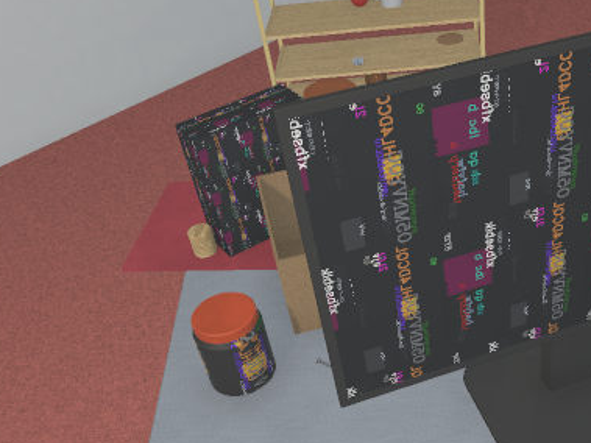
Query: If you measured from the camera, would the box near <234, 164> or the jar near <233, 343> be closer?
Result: the jar
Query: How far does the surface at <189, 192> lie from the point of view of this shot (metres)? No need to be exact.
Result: 1.32 meters
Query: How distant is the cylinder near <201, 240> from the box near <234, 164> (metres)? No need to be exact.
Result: 0.13 meters
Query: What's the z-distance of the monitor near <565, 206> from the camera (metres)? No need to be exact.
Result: 0.67 meters
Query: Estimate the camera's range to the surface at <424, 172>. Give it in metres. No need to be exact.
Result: 0.62 meters
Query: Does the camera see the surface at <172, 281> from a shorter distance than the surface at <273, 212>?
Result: no
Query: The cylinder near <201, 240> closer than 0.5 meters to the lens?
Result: no
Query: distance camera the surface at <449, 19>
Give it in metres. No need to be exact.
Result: 2.45 meters
